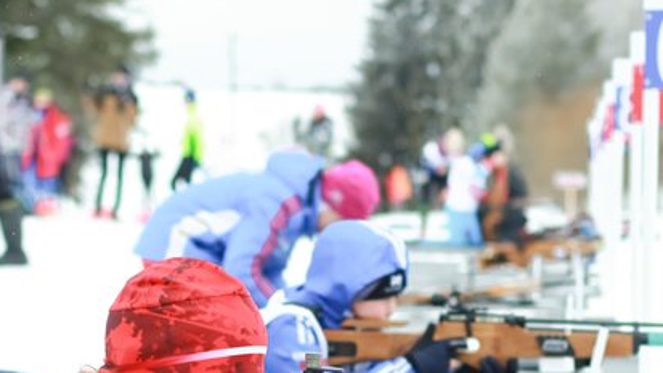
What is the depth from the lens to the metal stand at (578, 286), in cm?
1085.9
